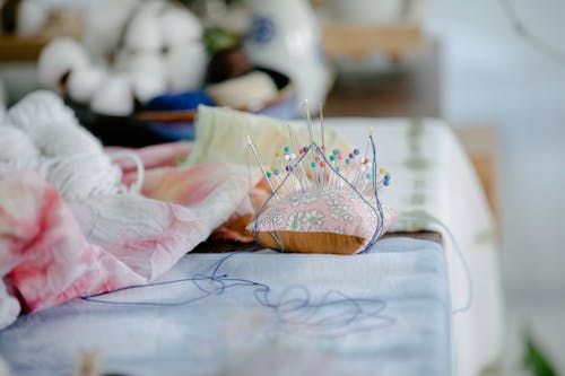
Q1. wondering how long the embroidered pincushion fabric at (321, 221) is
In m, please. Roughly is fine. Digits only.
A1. 0.09

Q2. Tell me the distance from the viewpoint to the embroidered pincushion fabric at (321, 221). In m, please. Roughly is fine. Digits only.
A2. 0.93

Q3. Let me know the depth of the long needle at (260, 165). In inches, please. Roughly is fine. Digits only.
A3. 38

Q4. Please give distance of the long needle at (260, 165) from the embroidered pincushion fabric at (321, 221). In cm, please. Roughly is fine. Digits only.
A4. 7

